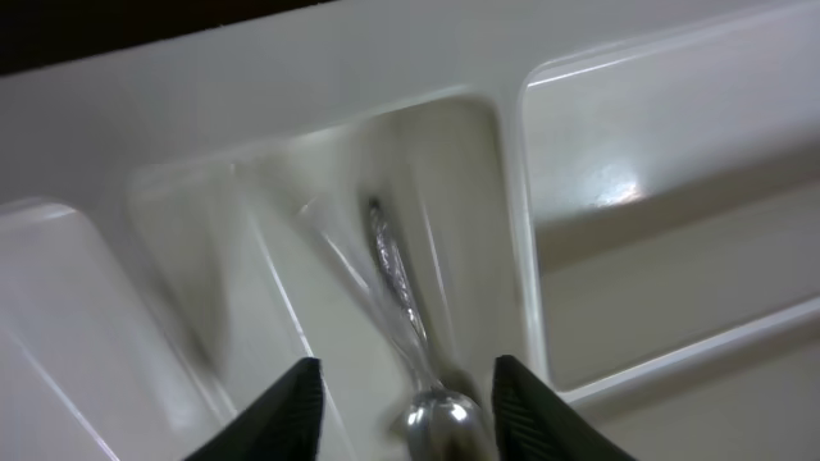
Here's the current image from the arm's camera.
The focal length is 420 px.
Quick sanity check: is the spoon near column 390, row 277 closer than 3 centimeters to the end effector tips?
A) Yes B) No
B
